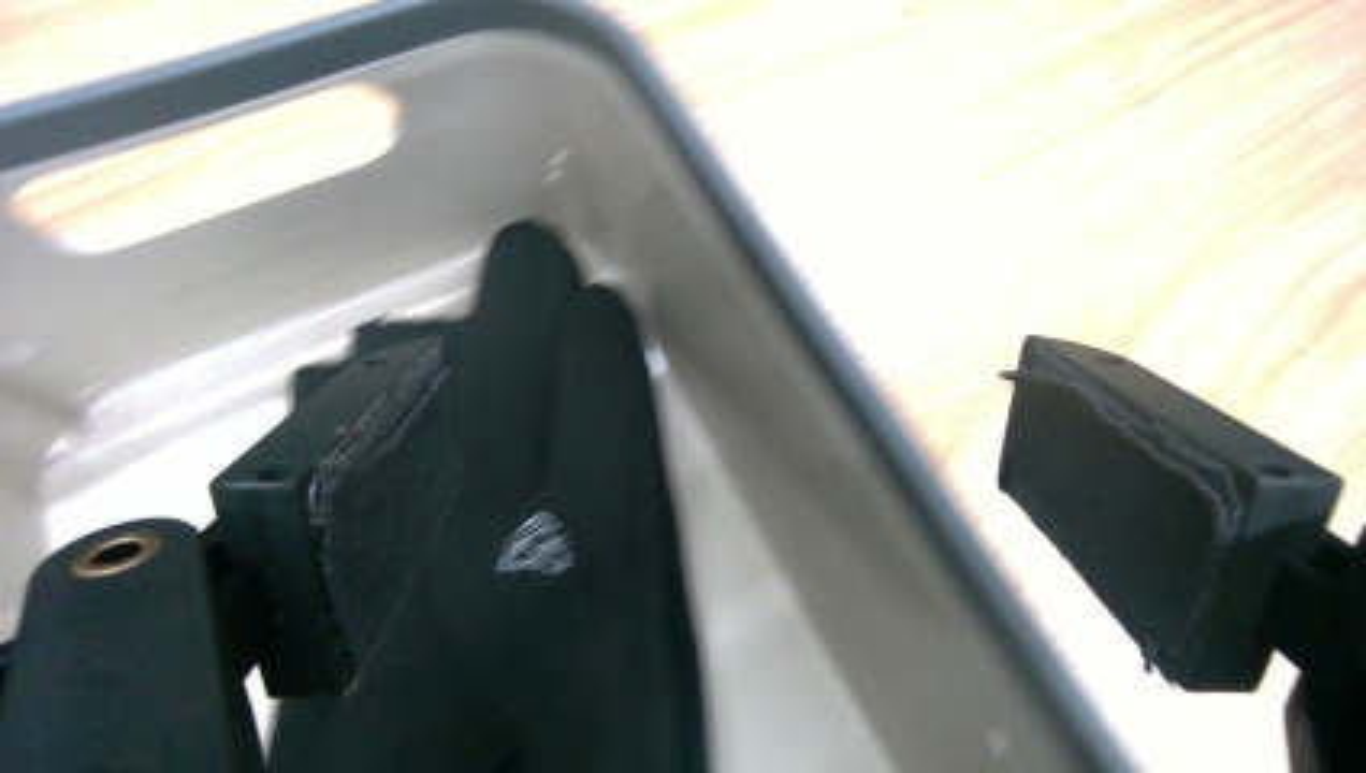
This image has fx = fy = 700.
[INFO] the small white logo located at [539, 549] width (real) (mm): 18
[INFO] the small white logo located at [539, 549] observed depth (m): 0.19
